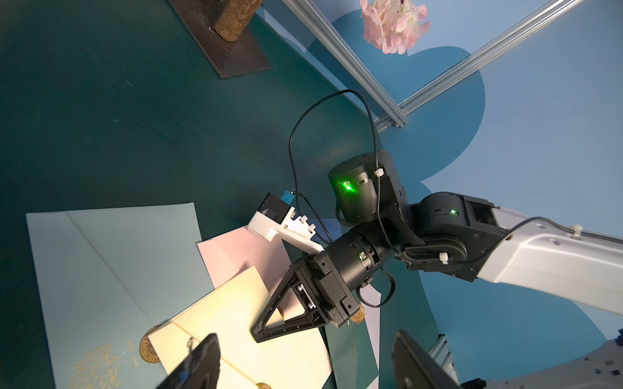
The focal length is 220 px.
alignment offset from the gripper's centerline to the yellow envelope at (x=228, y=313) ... Left: 8.0 centimeters and down: 9.9 centimeters.
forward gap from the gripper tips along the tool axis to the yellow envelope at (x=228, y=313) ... 9.2 centimeters.
